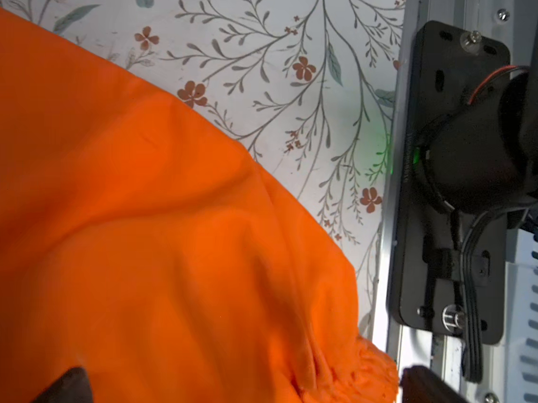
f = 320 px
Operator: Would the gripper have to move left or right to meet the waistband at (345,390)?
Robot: right
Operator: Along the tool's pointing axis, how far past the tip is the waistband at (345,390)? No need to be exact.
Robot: 4 centimetres
